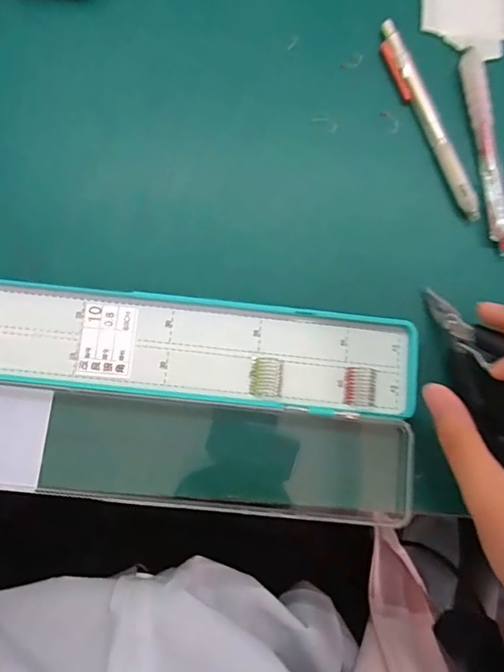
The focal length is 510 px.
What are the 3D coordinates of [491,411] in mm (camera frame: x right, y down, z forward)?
(126, 40, 270)

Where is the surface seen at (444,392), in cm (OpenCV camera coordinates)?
(9.8, 2.9, 26.2)

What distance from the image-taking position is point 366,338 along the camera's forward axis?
0.293 m

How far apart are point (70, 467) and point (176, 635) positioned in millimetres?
109

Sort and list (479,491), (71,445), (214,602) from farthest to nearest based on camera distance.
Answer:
(214,602) → (71,445) → (479,491)

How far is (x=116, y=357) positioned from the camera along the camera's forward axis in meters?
0.282

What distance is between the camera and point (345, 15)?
340mm

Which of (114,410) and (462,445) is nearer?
(462,445)

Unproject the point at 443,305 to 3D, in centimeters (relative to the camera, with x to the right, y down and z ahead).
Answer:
(11.0, -1.7, 29.4)

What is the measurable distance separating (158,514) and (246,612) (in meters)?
0.105

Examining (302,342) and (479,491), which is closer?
(479,491)

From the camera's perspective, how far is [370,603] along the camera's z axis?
36.1cm

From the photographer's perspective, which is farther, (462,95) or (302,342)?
(462,95)

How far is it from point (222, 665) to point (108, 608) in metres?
0.074

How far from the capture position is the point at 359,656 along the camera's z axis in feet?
1.101

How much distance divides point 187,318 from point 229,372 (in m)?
0.039

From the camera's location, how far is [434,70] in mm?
334

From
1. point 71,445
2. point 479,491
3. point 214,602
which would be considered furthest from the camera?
point 214,602

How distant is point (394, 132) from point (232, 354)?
17.7cm

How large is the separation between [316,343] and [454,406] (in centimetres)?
7.9

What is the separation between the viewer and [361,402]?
28.4 cm

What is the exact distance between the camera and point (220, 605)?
0.318 metres

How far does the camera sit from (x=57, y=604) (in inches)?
11.75
